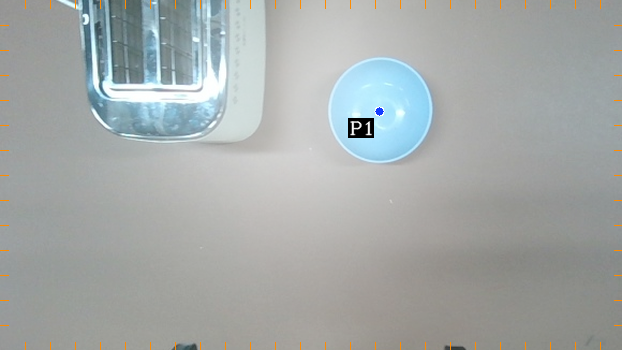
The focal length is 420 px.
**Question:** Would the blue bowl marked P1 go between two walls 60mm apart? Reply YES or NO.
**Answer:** NO

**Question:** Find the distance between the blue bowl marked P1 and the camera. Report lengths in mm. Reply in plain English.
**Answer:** It's 580mm away.

